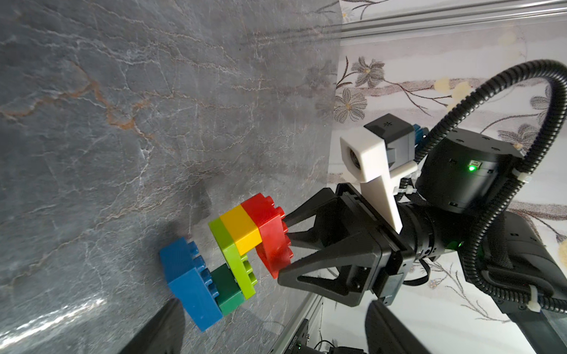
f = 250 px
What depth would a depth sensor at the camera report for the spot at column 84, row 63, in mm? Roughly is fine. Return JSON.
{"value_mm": 119}

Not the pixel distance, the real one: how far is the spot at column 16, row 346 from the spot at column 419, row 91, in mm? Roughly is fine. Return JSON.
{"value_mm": 857}

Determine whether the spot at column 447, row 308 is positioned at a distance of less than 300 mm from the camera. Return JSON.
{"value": false}

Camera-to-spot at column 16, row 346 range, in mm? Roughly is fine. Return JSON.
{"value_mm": 104}

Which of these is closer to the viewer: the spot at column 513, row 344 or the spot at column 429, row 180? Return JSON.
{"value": "spot at column 429, row 180"}

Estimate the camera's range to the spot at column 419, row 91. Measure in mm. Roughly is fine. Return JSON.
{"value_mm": 725}

